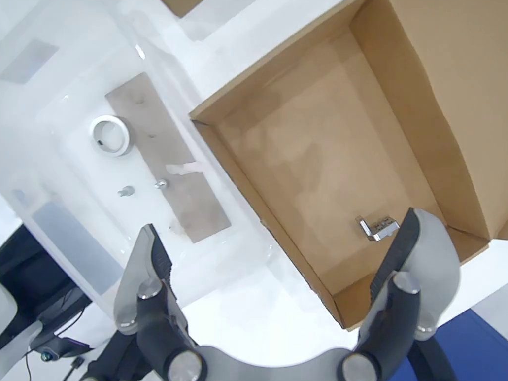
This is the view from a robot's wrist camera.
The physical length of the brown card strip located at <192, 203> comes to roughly 21.8 centimeters.
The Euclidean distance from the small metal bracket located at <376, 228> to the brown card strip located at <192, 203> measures 25.0 centimeters.
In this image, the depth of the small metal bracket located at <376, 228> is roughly 32.1 centimeters.
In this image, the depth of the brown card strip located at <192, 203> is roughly 31.6 centimeters.
